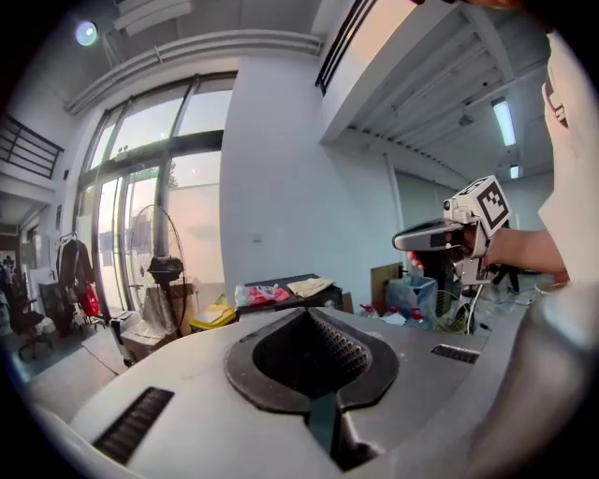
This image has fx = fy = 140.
Input: How far off is the surface at (225, 125) from whoever took this picture? No need to be exact.
Output: Depth: 1.3 m.
Input: What is the distance between the surface at (209, 178) and the surface at (231, 288), measured point to point? No need to be exact.
Output: Somewhere around 1.4 m.
Input: Tell me how far into the scene the surface at (422, 155) sits, measured from the camera. No need to be exact.
Output: Its depth is about 2.1 m.
